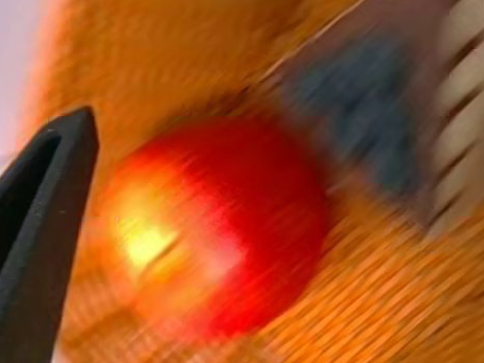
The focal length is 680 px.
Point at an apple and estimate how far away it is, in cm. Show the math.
Location: (213, 203)
Edges: (194, 125), (242, 333)
Size in pixels = sqrt((242 - 194)^2 + (333 - 125)^2) = 213 px
Actual size: about 7.6 cm
Distance from the camera = focal length * actual size / size in pixels = 680 * 7.6 / 213 = 24.3 cm
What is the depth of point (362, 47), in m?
0.177
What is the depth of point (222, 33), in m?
0.253
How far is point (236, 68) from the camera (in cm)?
26.7
